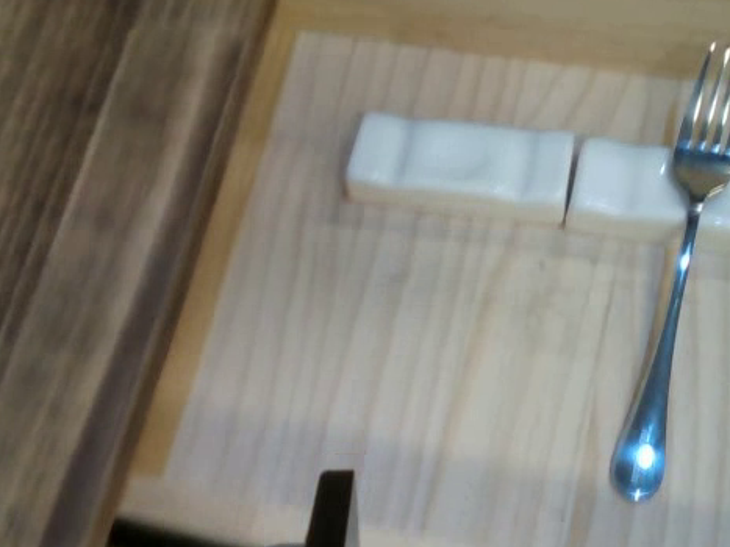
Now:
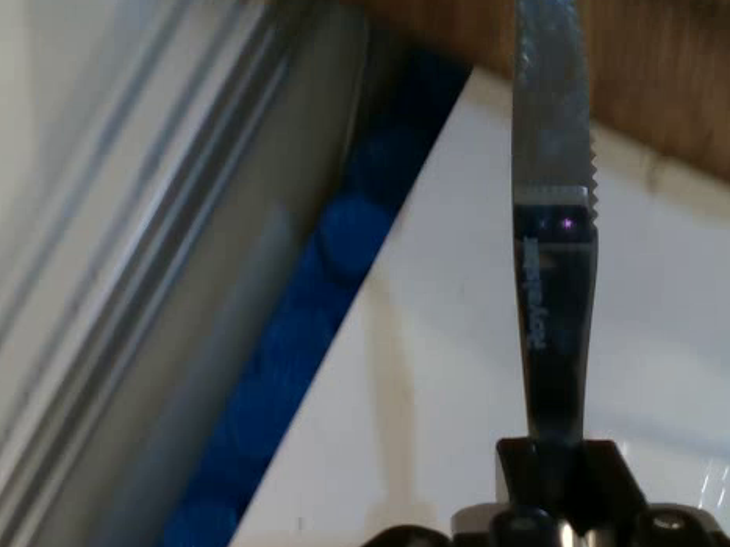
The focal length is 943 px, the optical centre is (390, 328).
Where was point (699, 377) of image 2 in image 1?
out of view
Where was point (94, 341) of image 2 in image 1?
out of view
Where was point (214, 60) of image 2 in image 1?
out of view
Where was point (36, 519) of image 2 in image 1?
out of view
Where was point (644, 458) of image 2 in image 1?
out of view
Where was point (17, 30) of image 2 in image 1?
out of view
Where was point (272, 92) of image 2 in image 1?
out of view
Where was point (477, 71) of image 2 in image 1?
out of view
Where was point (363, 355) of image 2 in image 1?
out of view
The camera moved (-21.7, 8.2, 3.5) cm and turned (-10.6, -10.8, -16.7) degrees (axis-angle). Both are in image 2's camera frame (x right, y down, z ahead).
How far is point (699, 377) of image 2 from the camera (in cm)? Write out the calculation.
Same point in image 1: out of view, so can't triangulate
Depth ≈ 41.7 cm
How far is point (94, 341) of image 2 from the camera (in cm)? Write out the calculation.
Same point in image 1: out of view, so can't triangulate
Depth ≈ 59.7 cm
